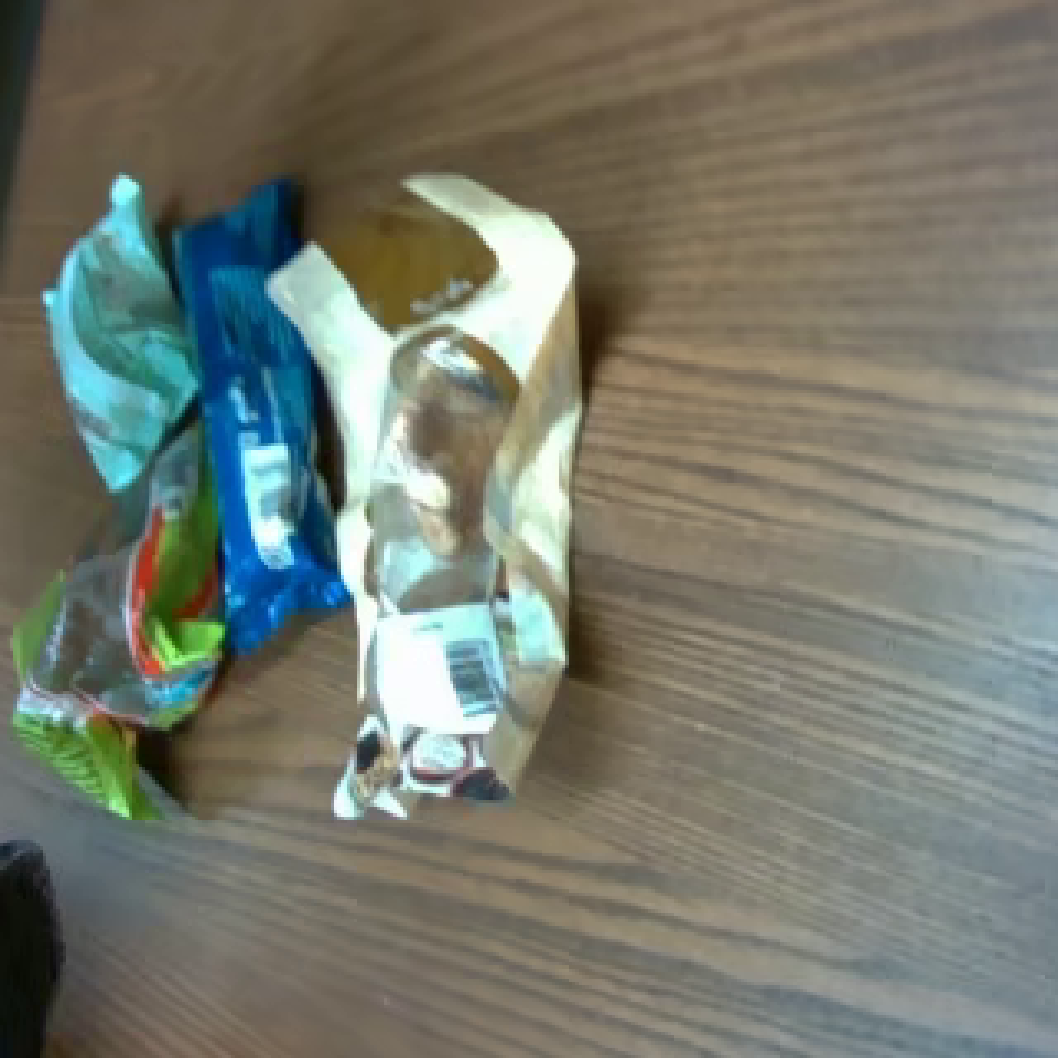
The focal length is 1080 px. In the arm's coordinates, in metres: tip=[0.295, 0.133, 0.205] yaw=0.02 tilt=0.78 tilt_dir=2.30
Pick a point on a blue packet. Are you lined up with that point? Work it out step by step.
Blue packet: at (233, 246)
Going straight down, the gripper lands at: (1021, 745)
Gap right in the picture ≈ -0.283 m
Gap up in the picture ≈ 0.186 m
Picture right, in the arm's axes = (cos(yaw), sin(yaw)) = (cos(0.02), sin(0.02)) = (1.000, 0.020)
Picture up, in the arm's axes = (-sin(yaw), cos(yaw)) = (-0.020, 1.000)
Move = gap right × picture right + gap up × picture up = -0.283 × (1.000, 0.020) + 0.186 × (-0.020, 1.000) = (-0.287, 0.180) m
New position = tip + move = (0.295, 0.133) + (-0.287, 0.180) = (0.008, 0.313) m
Length of the move = √((-0.287)² + 0.180²) = 0.339 m
Lined up (within 0.02 m)? 0.339 ≥ 0.02, so no
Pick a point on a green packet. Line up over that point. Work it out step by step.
Green packet: at (117, 643)
Going straight down, the gripper lands at: (1021, 745)
Gap right in the picture ≈ -0.319 m
Gap up in the picture ≈ 0.026 m
Picture right, in the arm's axes = (cos(yaw), sin(yaw)) = (cos(0.02), sin(0.02)) = (1.000, 0.020)
Picture up, in the arm's axes = (-sin(yaw), cos(yaw)) = (-0.020, 1.000)
Move = gap right × picture right + gap up × picture up = -0.319 × (1.000, 0.020) + 0.026 × (-0.020, 1.000) = (-0.320, 0.020) m
New position = tip + move = (0.295, 0.133) + (-0.320, 0.020) = (-0.025, 0.153) m
Length of the move = √((-0.320)² + 0.020²) = 0.321 m
Lined up already (within 0.02 m)? 0.321 ≥ 0.02, so no
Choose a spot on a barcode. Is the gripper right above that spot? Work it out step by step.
Barcode: at (461, 652)
Going straight down, the gripper lands at: (1021, 745)
Gap right in the picture ≈ -0.147 m
Gap up in the picture ≈ 0.023 m
Picture right, in the arm's axes = (cos(yaw), sin(yaw)) = (cos(0.02), sin(0.02)) = (1.000, 0.020)
Picture up, in the arm's axes = (-sin(yaw), cos(yaw)) = (-0.020, 1.000)
Move = gap right × picture right + gap up × picture up = -0.147 × (1.000, 0.020) + 0.023 × (-0.020, 1.000) = (-0.147, 0.020) m
New position = tip + move = (0.295, 0.133) + (-0.147, 0.020) = (0.148, 0.153) m
Length of the move = √((-0.147)² + 0.020²) = 0.148 m
Lined up (within 0.02 m)? 0.148 ≥ 0.02, so no
